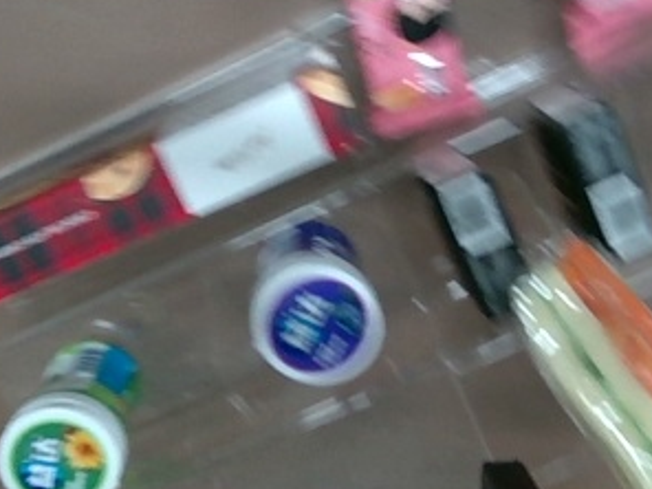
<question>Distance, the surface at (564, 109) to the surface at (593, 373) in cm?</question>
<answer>12.1</answer>
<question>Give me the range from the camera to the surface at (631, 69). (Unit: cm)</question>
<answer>52.0</answer>
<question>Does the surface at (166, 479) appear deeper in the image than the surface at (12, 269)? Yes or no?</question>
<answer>yes</answer>
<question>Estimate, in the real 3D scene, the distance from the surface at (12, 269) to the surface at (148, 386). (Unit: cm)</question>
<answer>15.2</answer>
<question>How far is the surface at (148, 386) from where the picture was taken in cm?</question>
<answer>54.6</answer>
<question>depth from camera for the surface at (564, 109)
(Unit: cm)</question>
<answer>39.5</answer>
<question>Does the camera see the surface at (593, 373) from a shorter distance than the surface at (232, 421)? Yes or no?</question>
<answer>yes</answer>
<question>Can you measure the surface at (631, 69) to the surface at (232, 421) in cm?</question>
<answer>33.7</answer>
